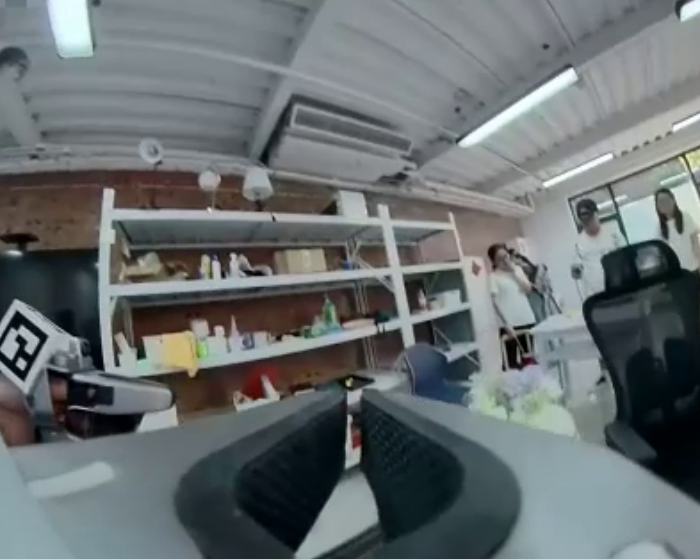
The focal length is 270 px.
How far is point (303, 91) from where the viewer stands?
1.852 meters

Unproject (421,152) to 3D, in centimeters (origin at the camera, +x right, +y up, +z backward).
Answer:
(87.7, 155.9, -301.3)

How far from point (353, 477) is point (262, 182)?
217.5 centimetres

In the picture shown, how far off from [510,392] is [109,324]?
165.7 cm

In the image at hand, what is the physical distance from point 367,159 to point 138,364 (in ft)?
8.017

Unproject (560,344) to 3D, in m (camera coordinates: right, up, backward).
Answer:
(1.593, -0.523, -1.719)

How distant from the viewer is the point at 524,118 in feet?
8.080

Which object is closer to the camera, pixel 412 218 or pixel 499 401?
pixel 499 401

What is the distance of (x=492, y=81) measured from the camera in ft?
6.173

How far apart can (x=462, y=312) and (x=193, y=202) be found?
2845 mm

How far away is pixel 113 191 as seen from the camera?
1191 millimetres

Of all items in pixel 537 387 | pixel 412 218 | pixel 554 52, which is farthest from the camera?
pixel 412 218

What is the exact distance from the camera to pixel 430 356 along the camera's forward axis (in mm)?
2096

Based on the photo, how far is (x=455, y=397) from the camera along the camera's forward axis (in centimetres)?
180.2

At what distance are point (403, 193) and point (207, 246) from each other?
7.773 feet

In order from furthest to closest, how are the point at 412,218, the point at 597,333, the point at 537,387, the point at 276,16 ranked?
the point at 412,218, the point at 276,16, the point at 597,333, the point at 537,387

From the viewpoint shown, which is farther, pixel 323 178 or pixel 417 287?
pixel 417 287

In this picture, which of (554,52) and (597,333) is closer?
(597,333)

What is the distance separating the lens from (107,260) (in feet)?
3.747

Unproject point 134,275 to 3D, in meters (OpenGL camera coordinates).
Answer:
(-1.253, 0.006, -1.327)

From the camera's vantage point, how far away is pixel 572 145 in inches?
115.20

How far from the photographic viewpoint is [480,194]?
3.773m

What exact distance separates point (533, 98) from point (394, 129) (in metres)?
1.363
